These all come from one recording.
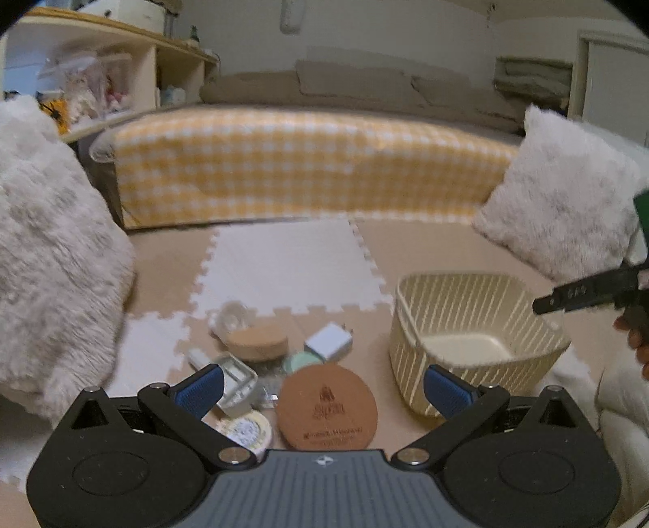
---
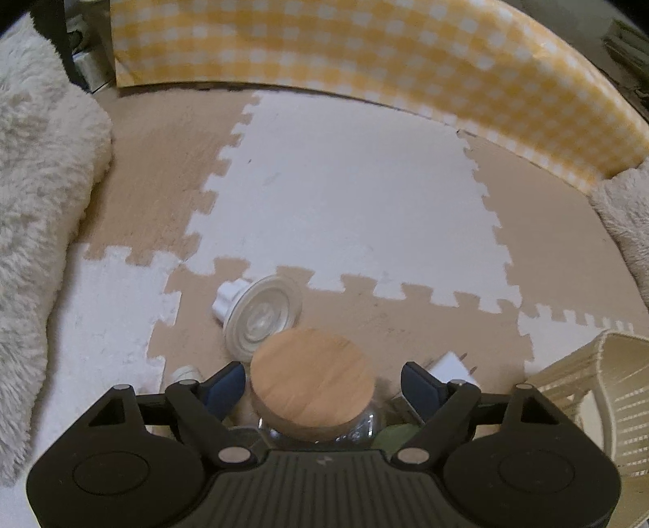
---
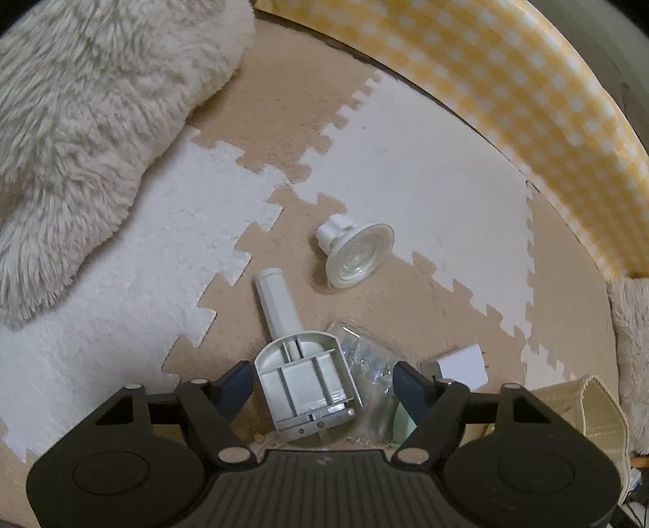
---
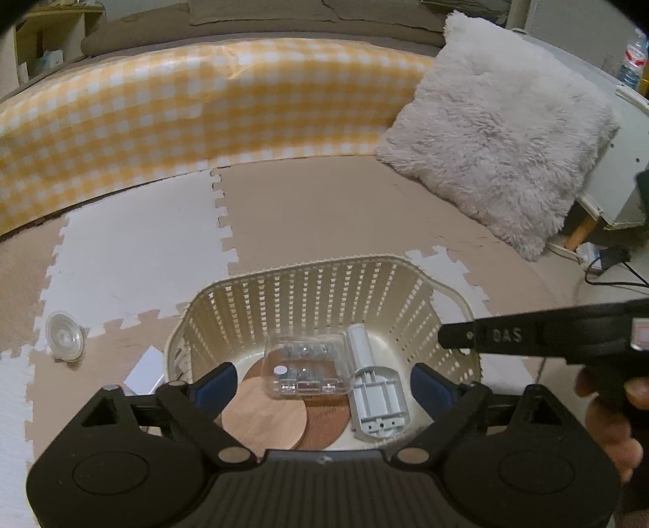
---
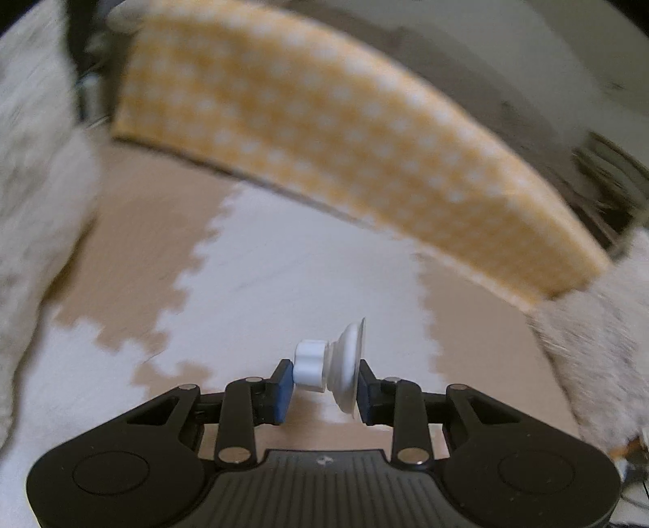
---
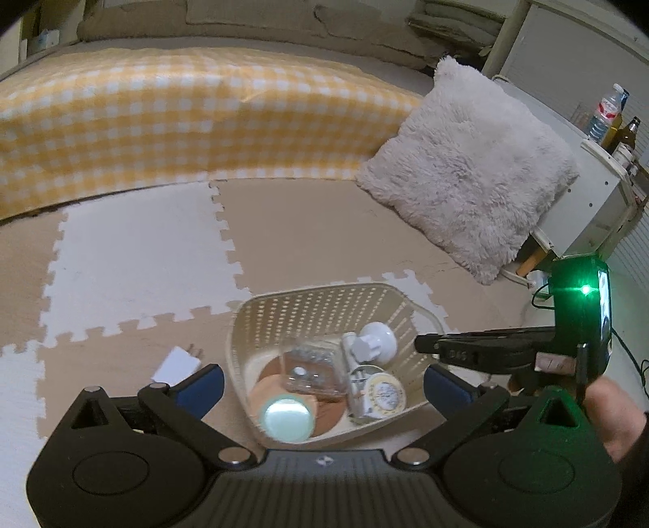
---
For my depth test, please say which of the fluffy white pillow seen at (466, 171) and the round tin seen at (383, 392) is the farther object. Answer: The fluffy white pillow.
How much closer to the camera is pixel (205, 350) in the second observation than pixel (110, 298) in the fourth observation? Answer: 11.5 centimeters.
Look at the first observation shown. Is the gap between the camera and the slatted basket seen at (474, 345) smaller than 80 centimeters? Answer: Yep.
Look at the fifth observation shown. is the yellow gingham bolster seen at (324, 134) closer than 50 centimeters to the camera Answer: Yep.
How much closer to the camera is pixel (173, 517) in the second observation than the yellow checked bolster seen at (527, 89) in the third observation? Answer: 21.8 centimeters.
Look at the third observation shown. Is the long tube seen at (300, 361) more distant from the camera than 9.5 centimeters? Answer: Yep.
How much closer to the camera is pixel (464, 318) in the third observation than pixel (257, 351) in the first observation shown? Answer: 4.8 centimeters.
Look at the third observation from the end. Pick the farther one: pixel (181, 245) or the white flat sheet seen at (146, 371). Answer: Pixel (181, 245).
